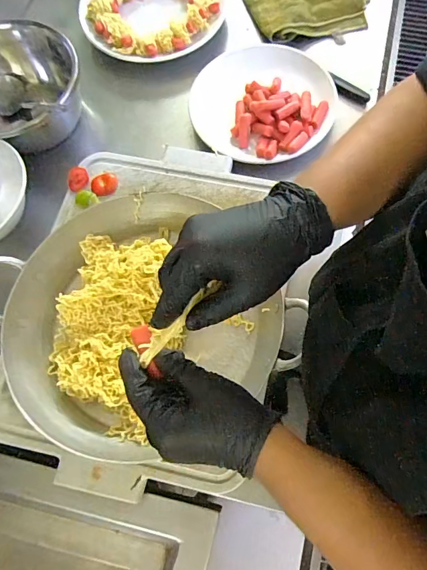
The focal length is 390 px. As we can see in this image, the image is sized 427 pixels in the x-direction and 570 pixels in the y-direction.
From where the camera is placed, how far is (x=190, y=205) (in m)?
0.54

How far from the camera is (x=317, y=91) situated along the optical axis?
2.128ft

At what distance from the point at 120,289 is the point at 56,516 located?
0.29 meters

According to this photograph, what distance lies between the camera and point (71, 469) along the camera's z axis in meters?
0.50

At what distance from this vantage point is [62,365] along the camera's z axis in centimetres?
48.9

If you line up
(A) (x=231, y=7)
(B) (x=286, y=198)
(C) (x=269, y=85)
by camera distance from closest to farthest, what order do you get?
(B) (x=286, y=198)
(C) (x=269, y=85)
(A) (x=231, y=7)

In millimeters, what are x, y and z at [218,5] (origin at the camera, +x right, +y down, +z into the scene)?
(13, -502, 726)

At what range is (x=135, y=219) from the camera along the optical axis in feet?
1.83

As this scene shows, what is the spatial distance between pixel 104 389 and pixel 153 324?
19.6cm

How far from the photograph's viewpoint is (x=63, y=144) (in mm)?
686

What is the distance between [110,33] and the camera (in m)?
0.73

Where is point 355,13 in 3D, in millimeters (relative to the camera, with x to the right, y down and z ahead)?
(261, -495, 706)

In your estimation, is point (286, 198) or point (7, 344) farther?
point (7, 344)

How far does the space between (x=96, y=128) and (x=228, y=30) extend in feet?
0.96

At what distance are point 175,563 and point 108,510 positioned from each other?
0.10 metres

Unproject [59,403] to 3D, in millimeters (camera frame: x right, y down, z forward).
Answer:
(-183, 144, 495)

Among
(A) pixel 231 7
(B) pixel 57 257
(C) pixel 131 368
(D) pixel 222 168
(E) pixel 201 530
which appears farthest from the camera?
(A) pixel 231 7

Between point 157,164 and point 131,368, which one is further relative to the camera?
point 157,164

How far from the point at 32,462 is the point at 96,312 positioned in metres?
0.21

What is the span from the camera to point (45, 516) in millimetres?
507

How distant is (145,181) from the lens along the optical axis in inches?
24.10

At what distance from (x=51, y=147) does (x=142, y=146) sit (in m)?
0.14
